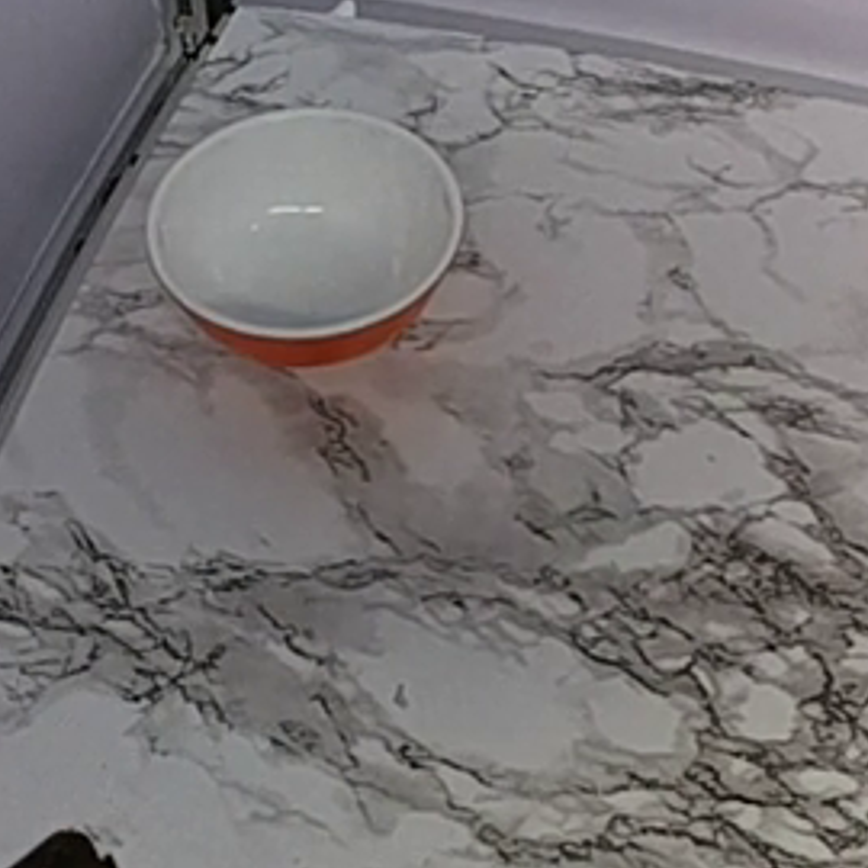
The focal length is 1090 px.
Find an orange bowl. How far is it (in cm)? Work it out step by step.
Location: (303, 233)
Opposite edges: (149, 237), (458, 237)
Size in the image = 458 - 149 = 309 px
Physical size ≈ 11.6 cm
Depth = focal length × physical size / size in the image = 1090 × 11.6 / 309 = 40.9 cm
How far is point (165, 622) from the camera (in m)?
0.344
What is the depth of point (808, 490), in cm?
40.5
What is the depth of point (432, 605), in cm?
36.1
